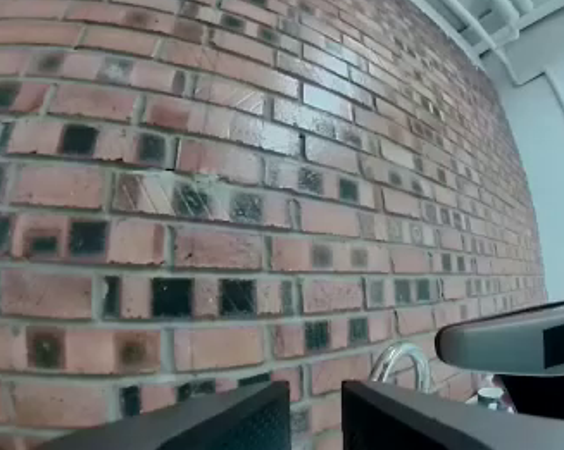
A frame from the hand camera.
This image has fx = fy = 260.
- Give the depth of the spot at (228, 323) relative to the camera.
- The camera is 30.4 cm from the spot at (228, 323).
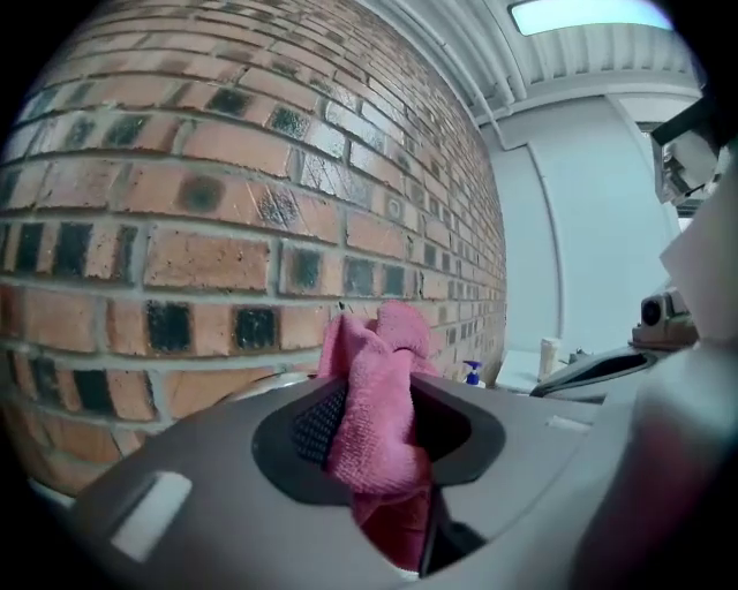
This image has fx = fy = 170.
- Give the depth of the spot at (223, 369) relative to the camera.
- The camera is 12.2 cm from the spot at (223, 369).
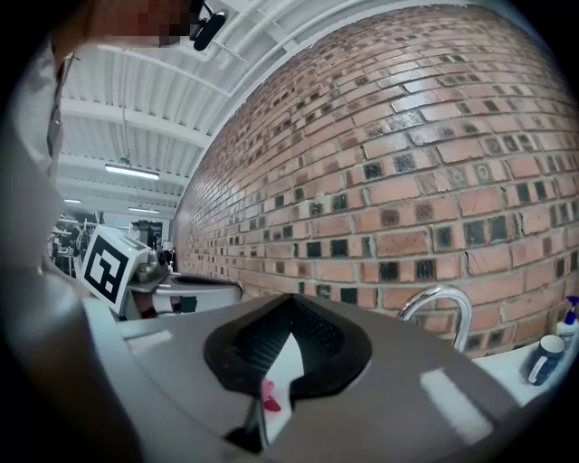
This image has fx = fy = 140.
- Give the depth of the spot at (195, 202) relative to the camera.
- The camera is 154.2 cm from the spot at (195, 202).
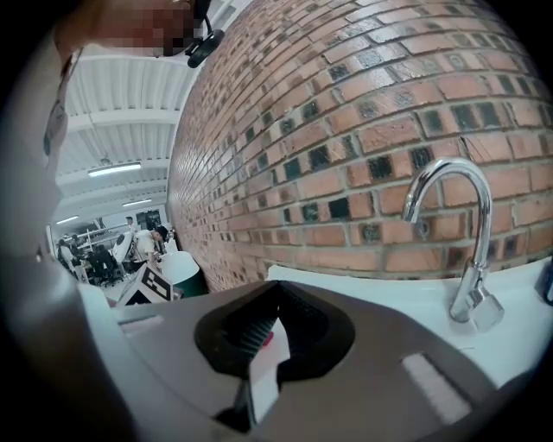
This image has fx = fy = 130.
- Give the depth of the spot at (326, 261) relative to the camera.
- The camera is 31.5 cm from the spot at (326, 261).
